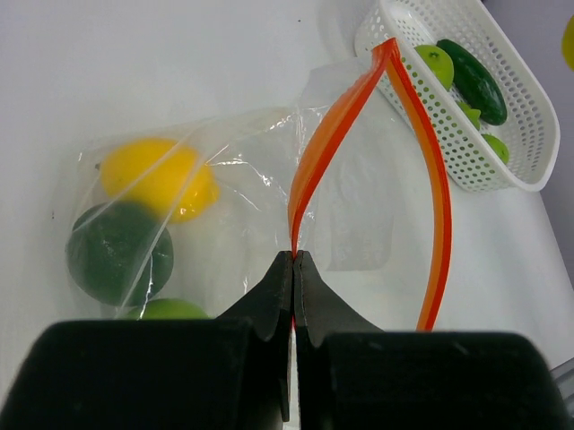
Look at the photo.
Based on this photo, what's the distance between pixel (x=32, y=41) and pixel (x=488, y=306), in millimetres?
593

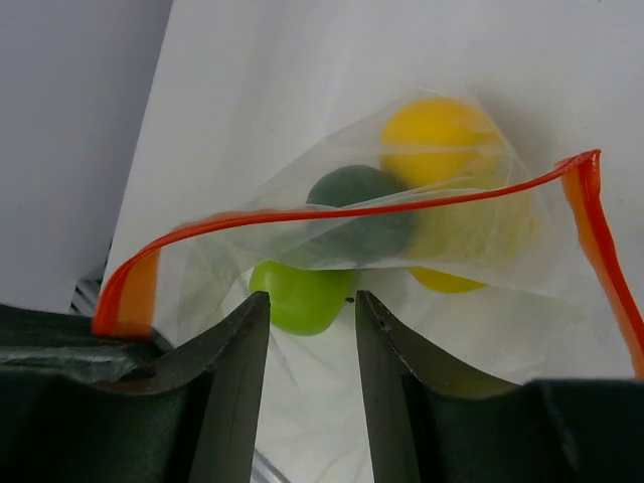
Based on this photo, what's the distance between pixel (x=136, y=81) and pixel (x=288, y=309), in millimetres?
530

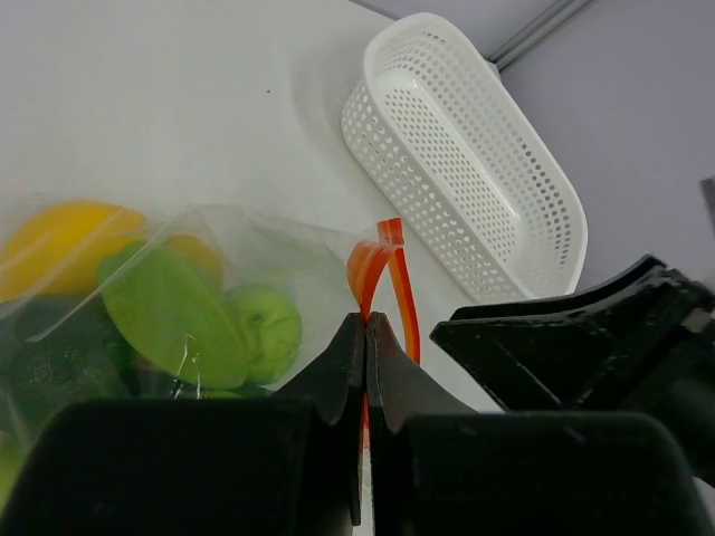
Based on this photo, what's the distance between pixel (x=623, y=346) and pixel (x=254, y=170), in millimetres?
327

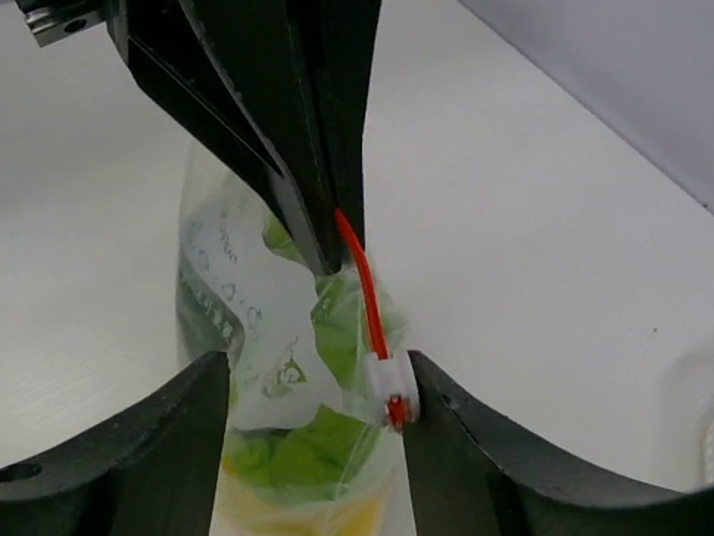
Based on this photo, what's the distance between pixel (x=177, y=146) and pixel (x=417, y=317), in millimetres?
263

